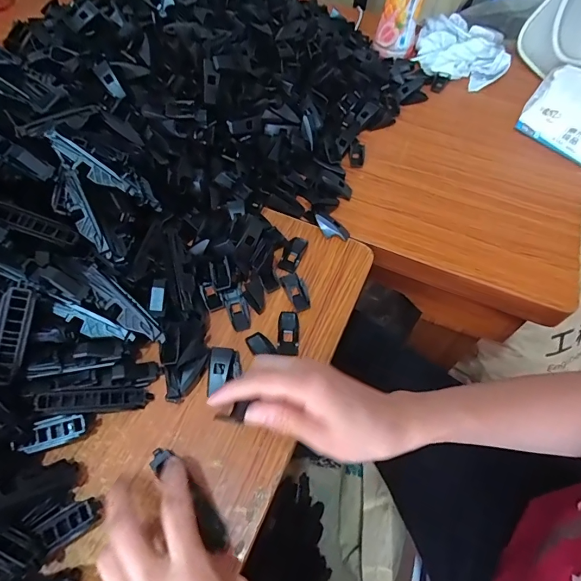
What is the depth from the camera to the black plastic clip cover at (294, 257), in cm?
41.5
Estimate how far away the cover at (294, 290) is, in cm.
39.0
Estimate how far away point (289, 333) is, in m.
0.364
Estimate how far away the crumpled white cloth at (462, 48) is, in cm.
63.2
